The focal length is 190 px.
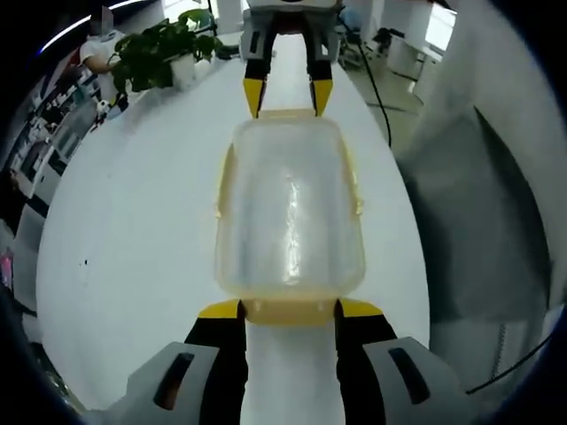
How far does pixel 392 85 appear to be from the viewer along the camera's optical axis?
2000mm

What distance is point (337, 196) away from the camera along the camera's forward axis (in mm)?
205

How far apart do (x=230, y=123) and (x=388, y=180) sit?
302 millimetres

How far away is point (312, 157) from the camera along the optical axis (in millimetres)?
225

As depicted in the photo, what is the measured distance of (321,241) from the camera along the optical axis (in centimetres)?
18.5

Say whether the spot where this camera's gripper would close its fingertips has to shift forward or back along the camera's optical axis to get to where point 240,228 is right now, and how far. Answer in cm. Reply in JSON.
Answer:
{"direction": "forward", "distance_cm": 6.8}

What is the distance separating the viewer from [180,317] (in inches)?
7.00

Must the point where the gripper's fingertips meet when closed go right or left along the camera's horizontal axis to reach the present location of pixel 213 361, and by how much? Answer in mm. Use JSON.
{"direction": "left", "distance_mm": 24}

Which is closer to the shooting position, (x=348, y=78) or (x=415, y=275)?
(x=415, y=275)

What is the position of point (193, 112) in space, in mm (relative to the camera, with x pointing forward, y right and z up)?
(355, -221, 235)

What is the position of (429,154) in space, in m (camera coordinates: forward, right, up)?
(0.229, 0.226, 0.095)

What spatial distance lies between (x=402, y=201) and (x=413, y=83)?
3595 millimetres

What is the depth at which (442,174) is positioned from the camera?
0.707ft

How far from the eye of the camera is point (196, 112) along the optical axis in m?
0.356

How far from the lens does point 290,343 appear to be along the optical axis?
0.170m

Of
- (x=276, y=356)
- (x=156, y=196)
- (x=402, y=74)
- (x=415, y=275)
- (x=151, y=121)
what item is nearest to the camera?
(x=276, y=356)

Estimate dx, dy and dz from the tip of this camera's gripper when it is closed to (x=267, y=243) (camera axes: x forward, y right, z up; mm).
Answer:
(61, -18, 20)

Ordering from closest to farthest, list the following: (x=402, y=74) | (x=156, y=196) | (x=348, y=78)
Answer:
1. (x=156, y=196)
2. (x=348, y=78)
3. (x=402, y=74)

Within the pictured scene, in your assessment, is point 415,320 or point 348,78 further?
point 348,78

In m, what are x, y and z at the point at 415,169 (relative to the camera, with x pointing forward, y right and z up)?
(0.260, 0.214, 0.074)

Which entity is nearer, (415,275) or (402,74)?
(415,275)

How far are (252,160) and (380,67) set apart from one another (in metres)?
3.779

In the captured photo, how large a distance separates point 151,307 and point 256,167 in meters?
0.235

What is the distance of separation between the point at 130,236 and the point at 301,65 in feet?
2.126

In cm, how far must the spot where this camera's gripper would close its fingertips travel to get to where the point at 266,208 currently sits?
9.7

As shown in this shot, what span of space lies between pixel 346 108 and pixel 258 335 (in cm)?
43.0

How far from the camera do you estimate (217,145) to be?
298mm
